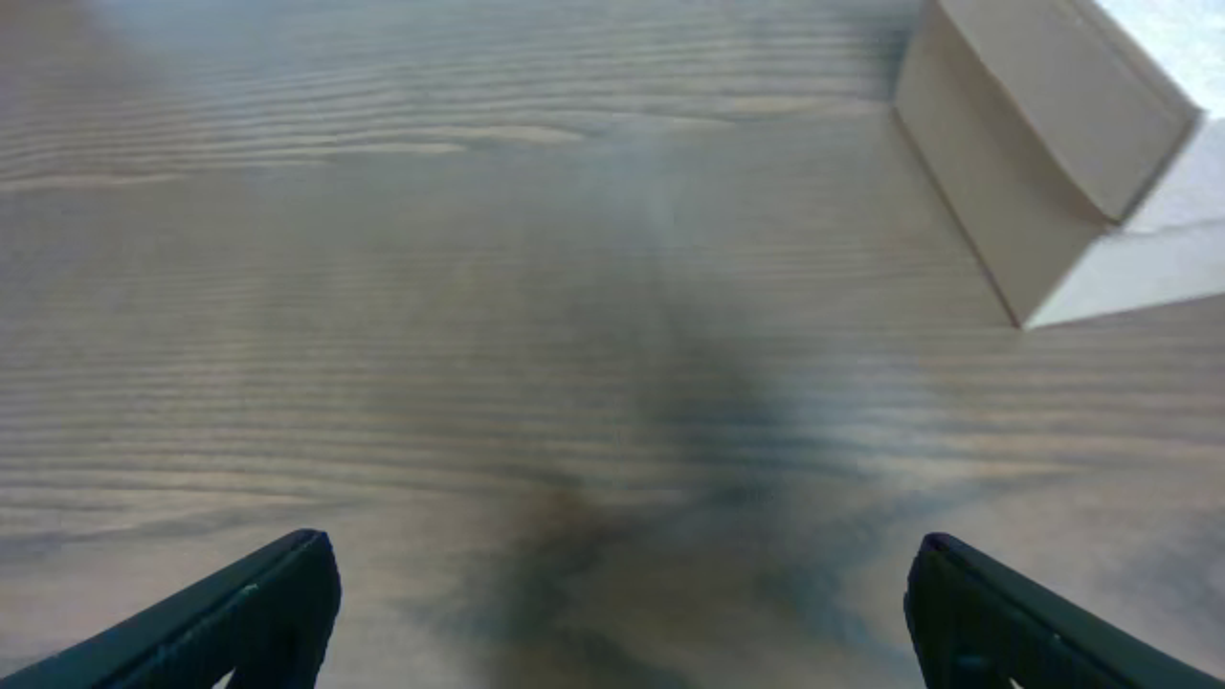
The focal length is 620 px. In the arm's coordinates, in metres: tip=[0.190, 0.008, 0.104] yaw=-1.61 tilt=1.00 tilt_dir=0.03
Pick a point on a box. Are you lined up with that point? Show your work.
Box: at (1061, 92)
Going straight down, the gripper lands at: (654, 643)
Error right in the image: about 0.131 m
Error up in the image: about 0.141 m
Image right, in the arm's axes = (cos(yaw), sin(yaw)) = (cos(-1.61), sin(-1.61)) = (-0.039, -0.999)
Image up, in the arm's axes = (-sin(yaw), cos(yaw)) = (0.999, -0.039)
Move = error right * image right + error up * image up = 0.131 * (-0.039, -0.999) + 0.141 * (0.999, -0.039) = (0.136, -0.136) m
Target = tip + move = (0.190, 0.008) + (0.136, -0.136) = (0.326, -0.128) m
Length of the move = sqrt(0.136^2 + (-0.136)^2) = 0.192 m
Lined up (within 0.02 m)? 0.192 >= 0.02, so no
